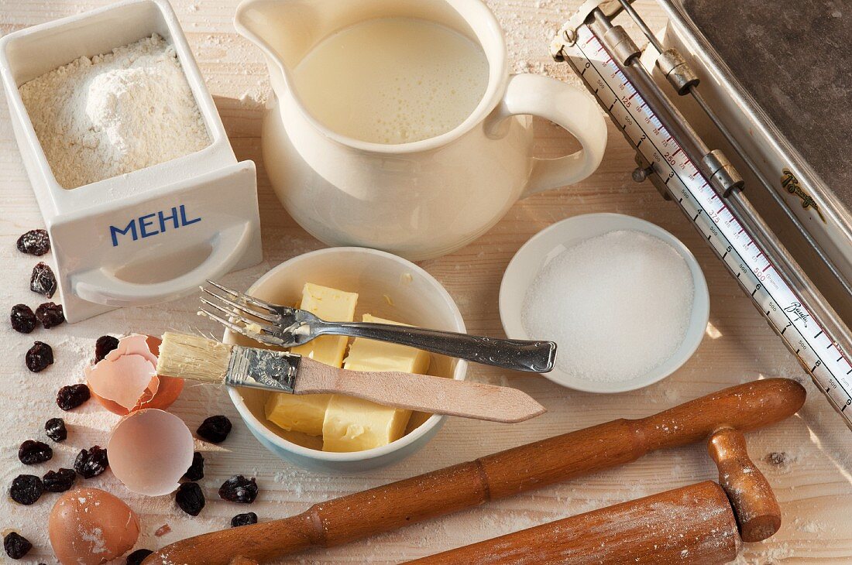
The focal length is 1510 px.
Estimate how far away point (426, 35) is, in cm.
87.2
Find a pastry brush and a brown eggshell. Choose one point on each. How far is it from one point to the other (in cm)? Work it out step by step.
Pastry brush: pixel (338, 379), depth ≈ 79.7 cm
Brown eggshell: pixel (146, 396), depth ≈ 82.9 cm
Difference in the image plane ≈ 10.7 cm
Depth difference = 82.9 − 79.7 = 3.2 cm
Straight-line distance = √(difference in the image plane² + depth difference²) = √(10.7² + 3.2²) = 11.2 cm
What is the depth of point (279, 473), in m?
0.84
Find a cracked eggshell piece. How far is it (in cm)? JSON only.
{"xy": [132, 377], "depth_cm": 83.6}
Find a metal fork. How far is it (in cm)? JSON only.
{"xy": [314, 327], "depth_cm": 82.4}
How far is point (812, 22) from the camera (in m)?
0.84
